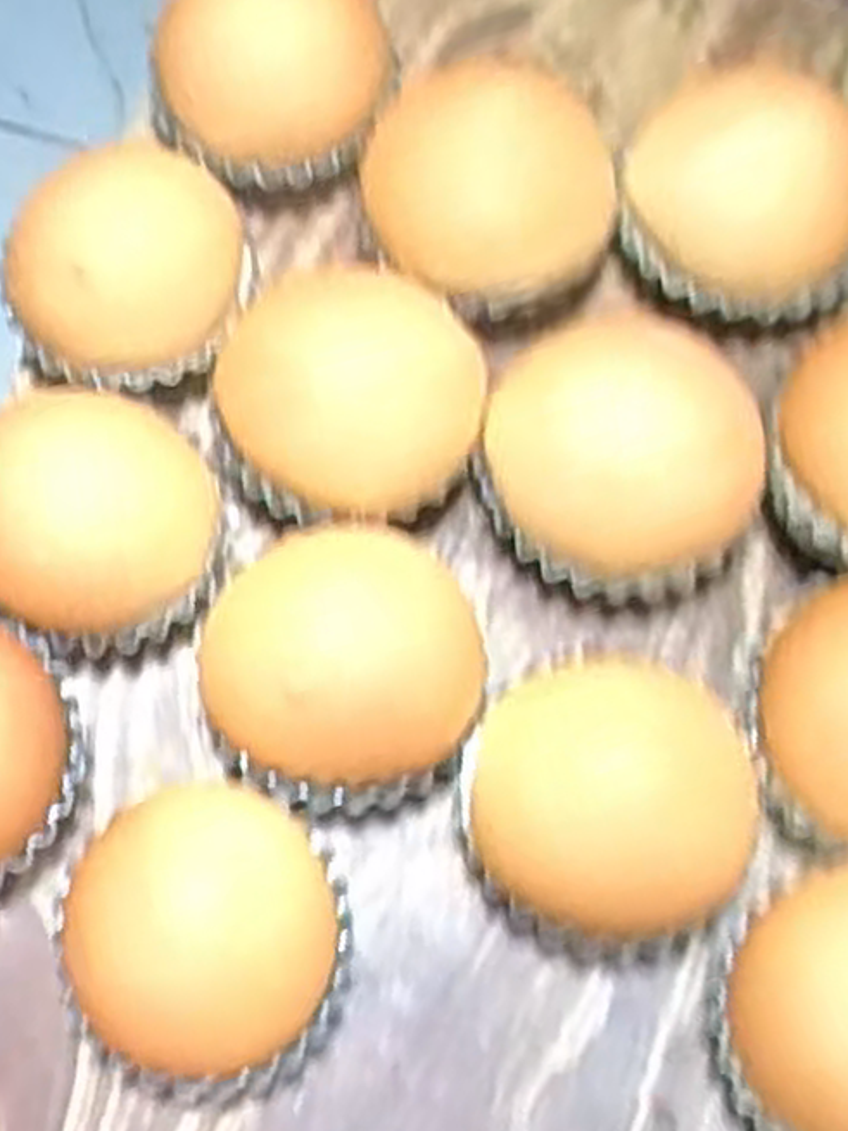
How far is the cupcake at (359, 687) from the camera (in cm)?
47.6
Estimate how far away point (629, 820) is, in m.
0.414
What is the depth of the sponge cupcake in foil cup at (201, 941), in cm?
45.2
